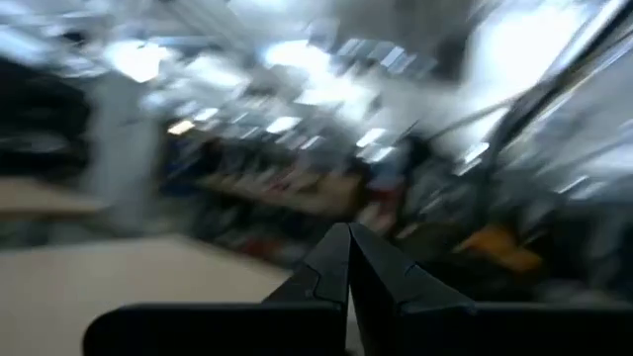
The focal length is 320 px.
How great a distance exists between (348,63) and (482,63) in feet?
5.065

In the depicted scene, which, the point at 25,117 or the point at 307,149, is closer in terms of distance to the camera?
the point at 25,117

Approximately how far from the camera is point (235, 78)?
4.539m

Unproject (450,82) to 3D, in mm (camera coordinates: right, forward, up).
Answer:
(1561, 3794, 1172)

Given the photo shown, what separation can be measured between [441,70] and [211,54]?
3.078 metres

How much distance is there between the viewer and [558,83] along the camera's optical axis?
330.1cm

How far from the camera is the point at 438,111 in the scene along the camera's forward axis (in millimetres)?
4008

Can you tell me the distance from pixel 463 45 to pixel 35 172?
404.7cm

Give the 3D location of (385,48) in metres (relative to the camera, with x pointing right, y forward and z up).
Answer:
(0.790, 3.828, 1.584)

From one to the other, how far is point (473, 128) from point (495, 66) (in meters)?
0.738

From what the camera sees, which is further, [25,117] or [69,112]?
[69,112]

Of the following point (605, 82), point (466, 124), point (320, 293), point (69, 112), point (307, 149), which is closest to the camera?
point (320, 293)

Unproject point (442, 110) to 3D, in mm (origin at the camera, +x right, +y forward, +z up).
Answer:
(1539, 3988, 884)

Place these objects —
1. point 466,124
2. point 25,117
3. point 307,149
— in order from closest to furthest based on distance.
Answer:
point 25,117, point 466,124, point 307,149

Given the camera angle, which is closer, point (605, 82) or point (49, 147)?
point (49, 147)

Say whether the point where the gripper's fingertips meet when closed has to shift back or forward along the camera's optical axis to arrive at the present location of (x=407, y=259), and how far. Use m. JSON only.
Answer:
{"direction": "back", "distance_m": 0.031}

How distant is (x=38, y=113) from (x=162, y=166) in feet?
8.445

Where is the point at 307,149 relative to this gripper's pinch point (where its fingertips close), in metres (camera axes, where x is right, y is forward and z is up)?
(-0.180, 4.334, 0.450)

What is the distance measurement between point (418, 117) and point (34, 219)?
12.647 feet

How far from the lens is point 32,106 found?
208.8cm

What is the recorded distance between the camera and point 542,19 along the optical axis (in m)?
3.161

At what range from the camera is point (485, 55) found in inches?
138.61

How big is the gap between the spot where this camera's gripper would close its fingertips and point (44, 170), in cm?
278.4

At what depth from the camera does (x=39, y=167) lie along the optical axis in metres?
2.135

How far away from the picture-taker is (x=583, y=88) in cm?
325.8

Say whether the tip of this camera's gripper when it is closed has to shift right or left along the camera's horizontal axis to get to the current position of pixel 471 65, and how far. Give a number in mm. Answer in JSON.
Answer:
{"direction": "right", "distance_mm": 1721}

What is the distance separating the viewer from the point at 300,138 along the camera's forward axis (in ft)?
14.624
